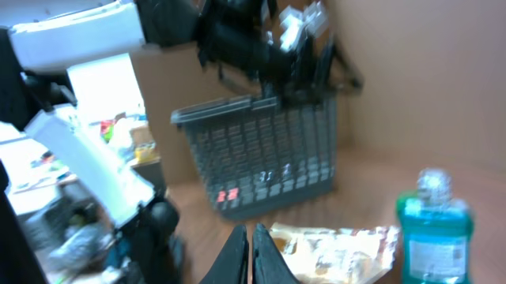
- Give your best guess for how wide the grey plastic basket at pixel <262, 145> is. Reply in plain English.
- Close to 0.344 meters.
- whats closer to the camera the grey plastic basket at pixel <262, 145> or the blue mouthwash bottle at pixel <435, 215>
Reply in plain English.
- The blue mouthwash bottle sits closer.
